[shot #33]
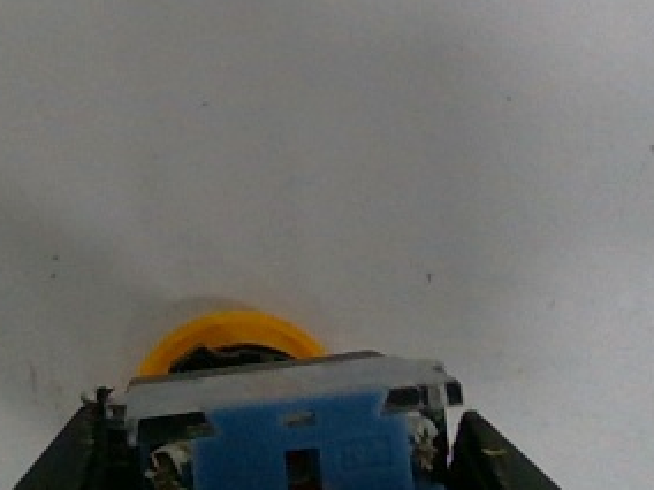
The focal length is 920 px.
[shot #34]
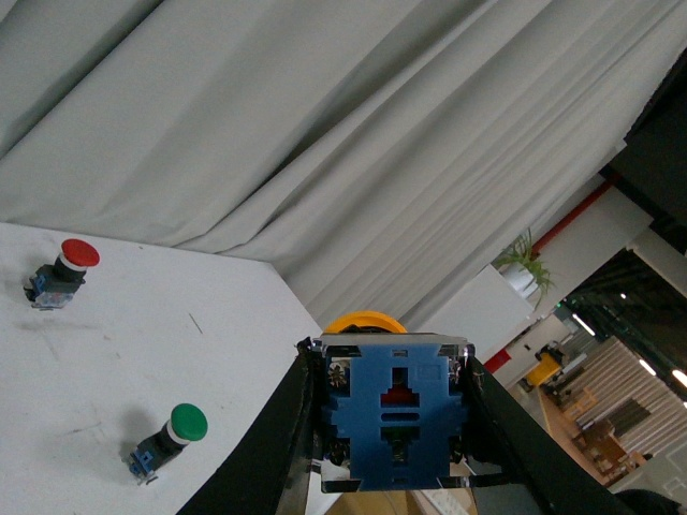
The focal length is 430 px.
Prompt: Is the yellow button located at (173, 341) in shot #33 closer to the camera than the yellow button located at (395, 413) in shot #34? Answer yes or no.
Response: No.

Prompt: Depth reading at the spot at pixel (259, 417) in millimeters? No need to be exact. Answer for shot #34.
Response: 75

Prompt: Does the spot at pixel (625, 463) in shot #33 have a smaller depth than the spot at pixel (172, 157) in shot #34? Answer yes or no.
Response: Yes.

